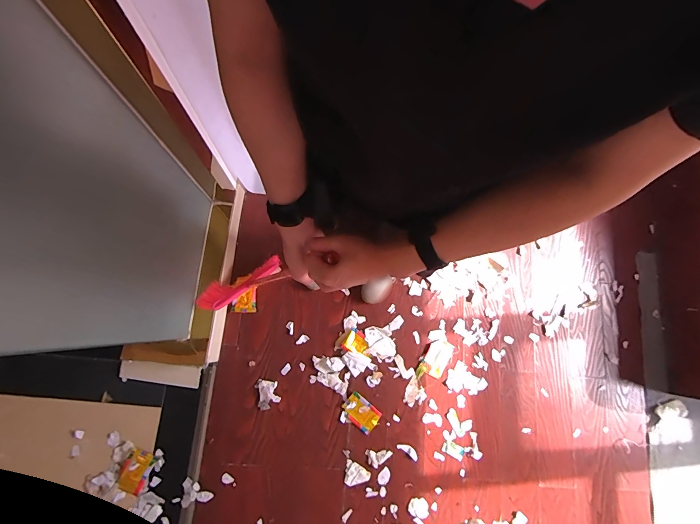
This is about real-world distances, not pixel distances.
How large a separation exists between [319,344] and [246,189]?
68.9cm

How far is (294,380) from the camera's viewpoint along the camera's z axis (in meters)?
1.281

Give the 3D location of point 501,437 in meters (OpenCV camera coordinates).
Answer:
(0.576, 0.666, 1.293)

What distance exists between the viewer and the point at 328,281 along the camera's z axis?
456mm

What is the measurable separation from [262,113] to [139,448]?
4.386 ft

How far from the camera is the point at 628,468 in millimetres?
1325

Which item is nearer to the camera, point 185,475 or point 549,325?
point 185,475

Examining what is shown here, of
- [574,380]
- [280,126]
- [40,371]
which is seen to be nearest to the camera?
[280,126]

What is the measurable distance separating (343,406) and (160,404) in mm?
665

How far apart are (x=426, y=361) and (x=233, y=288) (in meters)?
0.794

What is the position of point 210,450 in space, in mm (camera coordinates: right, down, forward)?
(-497, 674, 1214)

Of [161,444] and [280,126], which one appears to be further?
[161,444]

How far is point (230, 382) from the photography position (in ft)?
4.136

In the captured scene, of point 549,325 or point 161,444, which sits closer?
point 161,444

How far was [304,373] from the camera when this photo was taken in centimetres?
129.0

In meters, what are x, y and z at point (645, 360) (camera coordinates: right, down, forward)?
(1.248, 0.417, 1.439)

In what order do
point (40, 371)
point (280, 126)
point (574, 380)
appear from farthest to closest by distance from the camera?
1. point (574, 380)
2. point (40, 371)
3. point (280, 126)

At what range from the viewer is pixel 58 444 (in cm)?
118.4

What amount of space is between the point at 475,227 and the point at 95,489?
151.5 cm

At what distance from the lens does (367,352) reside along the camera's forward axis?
131.7 centimetres

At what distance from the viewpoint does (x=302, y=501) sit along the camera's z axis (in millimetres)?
1185

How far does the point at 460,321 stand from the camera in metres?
1.392

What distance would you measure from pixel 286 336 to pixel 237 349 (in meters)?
0.187
